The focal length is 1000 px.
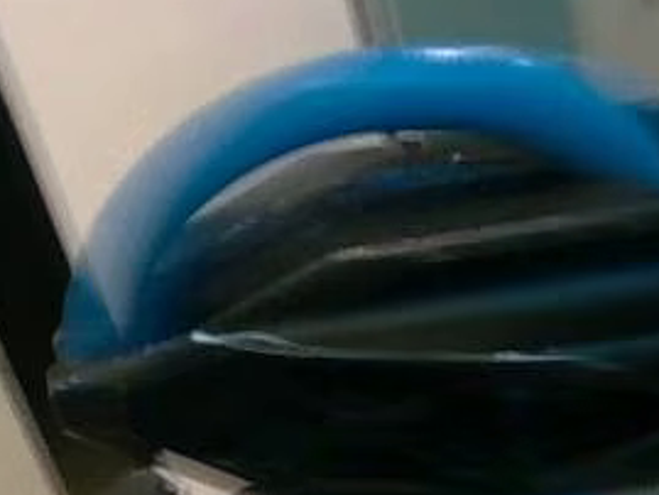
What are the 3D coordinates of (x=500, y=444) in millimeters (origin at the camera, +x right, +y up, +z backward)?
(14, -17, -87)

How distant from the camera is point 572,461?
3.46 inches

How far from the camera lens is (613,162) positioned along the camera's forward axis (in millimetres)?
93

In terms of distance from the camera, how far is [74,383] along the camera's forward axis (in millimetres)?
89

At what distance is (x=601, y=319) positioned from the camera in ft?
0.29

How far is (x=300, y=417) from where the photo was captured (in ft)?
0.28

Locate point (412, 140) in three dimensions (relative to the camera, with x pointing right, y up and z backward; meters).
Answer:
(0.007, 0.010, -0.099)

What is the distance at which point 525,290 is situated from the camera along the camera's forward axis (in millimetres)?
90

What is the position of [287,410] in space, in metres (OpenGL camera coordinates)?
(-0.004, -0.014, -0.087)

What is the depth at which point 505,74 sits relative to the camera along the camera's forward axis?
96 millimetres

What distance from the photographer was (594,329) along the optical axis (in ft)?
0.28

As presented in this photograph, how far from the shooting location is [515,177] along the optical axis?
95 millimetres
